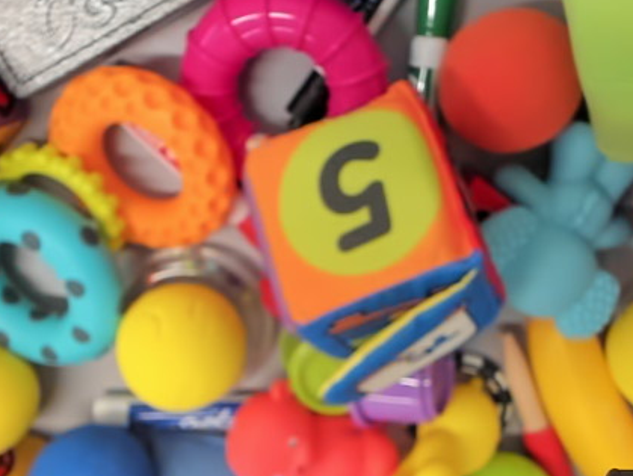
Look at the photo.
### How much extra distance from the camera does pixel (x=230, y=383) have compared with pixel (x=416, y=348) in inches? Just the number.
3.0

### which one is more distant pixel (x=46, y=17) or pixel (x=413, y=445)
pixel (x=413, y=445)

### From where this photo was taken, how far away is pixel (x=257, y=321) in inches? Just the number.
15.5

